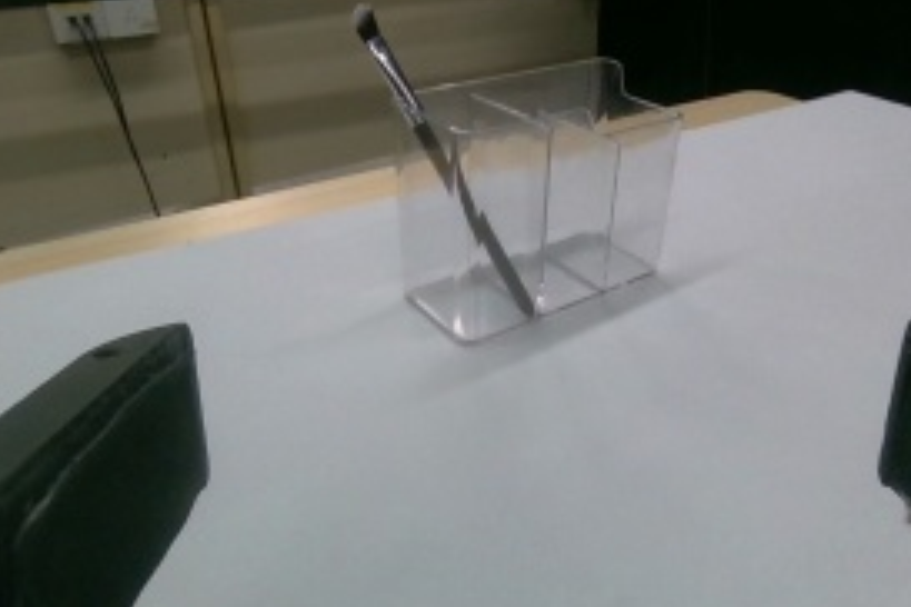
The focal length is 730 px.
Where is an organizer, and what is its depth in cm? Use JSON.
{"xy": [558, 145], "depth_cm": 30.1}
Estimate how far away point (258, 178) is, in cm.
155.7
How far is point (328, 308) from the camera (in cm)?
35.4
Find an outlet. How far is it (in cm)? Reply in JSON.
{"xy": [125, 15], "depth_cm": 124.7}
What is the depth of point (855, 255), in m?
0.401
